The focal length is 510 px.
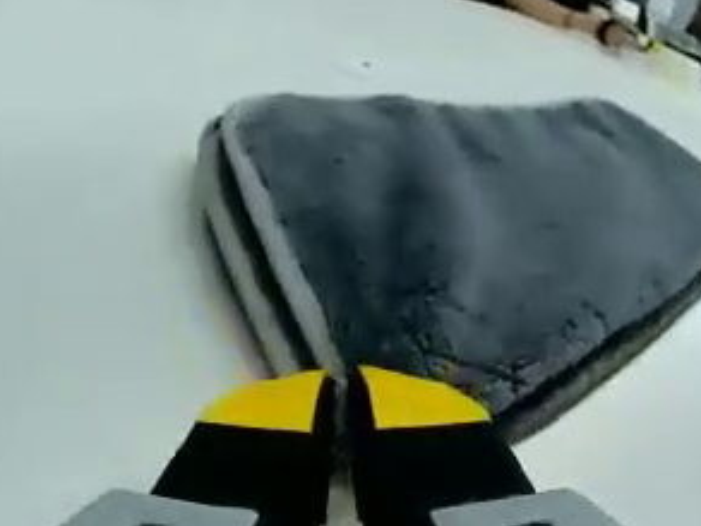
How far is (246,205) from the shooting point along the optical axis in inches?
6.65

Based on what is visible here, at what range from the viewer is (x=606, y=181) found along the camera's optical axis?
0.264m

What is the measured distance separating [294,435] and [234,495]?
19 mm

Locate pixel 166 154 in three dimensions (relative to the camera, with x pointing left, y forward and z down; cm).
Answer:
(8.5, 22.1, -4.8)

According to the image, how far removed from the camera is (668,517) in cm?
13.2

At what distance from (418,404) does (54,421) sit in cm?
9.1

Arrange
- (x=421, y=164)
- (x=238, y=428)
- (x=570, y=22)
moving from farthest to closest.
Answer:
(x=570, y=22)
(x=421, y=164)
(x=238, y=428)

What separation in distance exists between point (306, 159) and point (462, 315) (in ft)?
0.263

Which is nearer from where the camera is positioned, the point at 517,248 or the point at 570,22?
the point at 517,248

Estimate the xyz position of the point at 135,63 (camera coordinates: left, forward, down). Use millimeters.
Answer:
(141, 290, -124)

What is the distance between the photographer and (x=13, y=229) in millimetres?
155

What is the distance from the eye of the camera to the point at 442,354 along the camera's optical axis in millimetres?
142

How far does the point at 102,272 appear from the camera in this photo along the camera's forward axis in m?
0.156

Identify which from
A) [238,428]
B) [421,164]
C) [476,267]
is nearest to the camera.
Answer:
[238,428]

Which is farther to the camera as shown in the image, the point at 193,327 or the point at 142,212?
the point at 142,212

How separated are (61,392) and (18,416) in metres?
0.015

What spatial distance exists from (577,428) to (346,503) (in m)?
0.087

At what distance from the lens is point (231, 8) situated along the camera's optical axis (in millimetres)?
452

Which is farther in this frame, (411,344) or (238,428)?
(411,344)

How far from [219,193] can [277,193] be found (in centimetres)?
2.4

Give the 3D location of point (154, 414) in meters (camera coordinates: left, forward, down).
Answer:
(0.051, 0.126, 0.042)

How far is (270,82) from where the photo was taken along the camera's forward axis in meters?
0.319

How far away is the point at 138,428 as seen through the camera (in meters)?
0.120
